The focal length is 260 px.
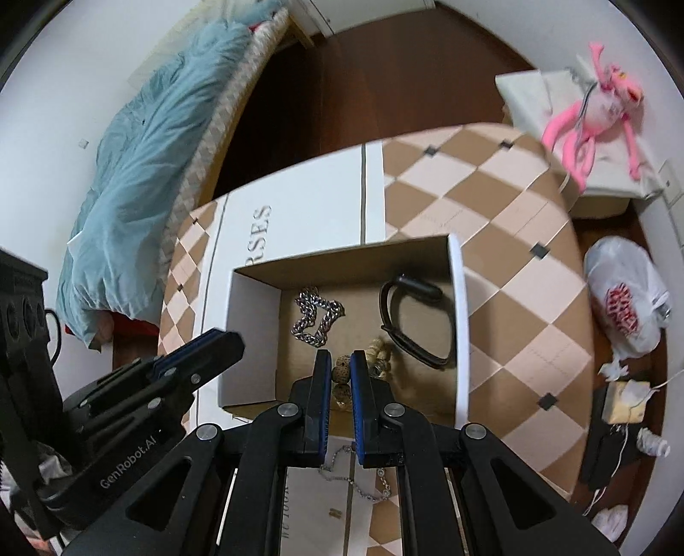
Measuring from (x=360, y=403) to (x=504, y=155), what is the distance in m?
0.26

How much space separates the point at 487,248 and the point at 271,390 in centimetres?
23.7

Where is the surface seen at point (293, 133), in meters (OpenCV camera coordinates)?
(-0.223, -0.748, 1.076)

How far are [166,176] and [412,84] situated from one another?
1.03 metres

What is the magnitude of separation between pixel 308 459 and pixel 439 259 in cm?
14.8

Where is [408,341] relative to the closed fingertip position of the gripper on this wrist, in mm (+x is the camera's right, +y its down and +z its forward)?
(49, 0, 60)

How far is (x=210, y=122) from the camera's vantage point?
55.5cm

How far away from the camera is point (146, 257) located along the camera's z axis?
0.40m

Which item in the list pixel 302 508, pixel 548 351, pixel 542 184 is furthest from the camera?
pixel 302 508

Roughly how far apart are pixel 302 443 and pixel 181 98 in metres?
0.81

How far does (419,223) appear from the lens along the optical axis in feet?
0.74

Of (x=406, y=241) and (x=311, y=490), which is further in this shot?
(x=311, y=490)

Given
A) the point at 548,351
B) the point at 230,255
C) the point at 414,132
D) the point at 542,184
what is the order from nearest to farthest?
the point at 548,351 < the point at 542,184 < the point at 230,255 < the point at 414,132

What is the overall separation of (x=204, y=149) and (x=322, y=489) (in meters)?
0.72

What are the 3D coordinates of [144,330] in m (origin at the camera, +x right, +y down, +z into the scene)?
(-0.638, 0.127, 0.682)

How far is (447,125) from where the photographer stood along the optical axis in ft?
2.44

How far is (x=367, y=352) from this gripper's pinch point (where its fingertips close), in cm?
6.8

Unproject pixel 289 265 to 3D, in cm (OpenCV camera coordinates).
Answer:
(-3.9, -2.0, 20.0)

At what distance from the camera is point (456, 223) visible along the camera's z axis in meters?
0.21

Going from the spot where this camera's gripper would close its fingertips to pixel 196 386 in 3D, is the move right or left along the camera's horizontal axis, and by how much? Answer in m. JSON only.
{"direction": "left", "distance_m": 0.075}

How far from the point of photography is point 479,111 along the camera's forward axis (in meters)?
0.70

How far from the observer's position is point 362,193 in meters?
0.26

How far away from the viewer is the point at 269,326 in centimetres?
25.0

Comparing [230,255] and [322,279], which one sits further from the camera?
[230,255]

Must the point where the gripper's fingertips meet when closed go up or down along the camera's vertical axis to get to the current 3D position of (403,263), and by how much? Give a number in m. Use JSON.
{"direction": "up", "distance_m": 0.056}

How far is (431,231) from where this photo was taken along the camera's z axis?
21.9 cm
